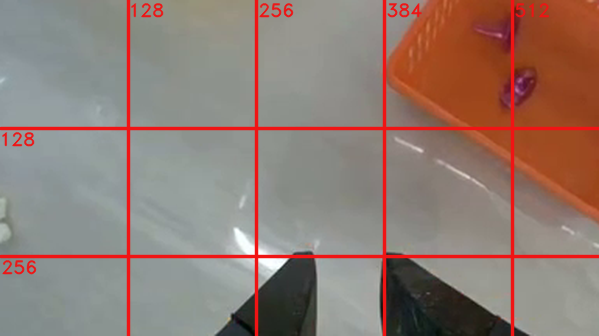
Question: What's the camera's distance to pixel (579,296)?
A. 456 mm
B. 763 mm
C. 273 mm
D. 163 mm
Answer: C

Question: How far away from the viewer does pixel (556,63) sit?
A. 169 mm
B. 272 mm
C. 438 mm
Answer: B

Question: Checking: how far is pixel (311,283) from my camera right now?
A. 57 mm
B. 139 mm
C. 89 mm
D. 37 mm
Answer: C

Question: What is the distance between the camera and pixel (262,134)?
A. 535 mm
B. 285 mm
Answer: B

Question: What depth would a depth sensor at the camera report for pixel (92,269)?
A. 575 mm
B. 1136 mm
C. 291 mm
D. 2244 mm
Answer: C

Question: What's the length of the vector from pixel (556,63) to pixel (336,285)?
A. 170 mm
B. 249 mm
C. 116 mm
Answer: A

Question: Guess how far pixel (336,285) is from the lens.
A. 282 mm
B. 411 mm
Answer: A

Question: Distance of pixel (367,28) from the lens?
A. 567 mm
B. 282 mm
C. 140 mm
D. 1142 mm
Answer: B

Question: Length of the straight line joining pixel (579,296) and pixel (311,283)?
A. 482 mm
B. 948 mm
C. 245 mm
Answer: C

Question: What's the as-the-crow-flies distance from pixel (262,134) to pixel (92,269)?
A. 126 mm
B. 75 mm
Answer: A

